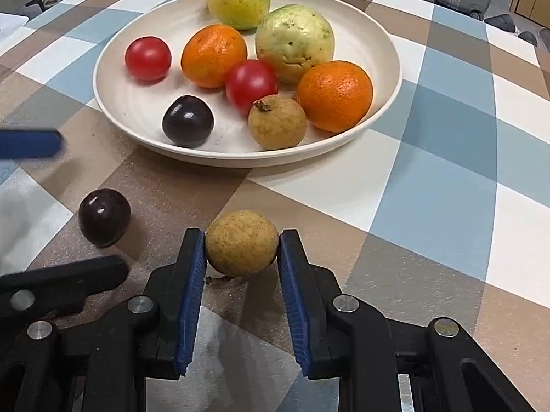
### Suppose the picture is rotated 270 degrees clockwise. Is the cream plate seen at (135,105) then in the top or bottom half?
bottom

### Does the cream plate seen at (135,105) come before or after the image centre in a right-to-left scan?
after

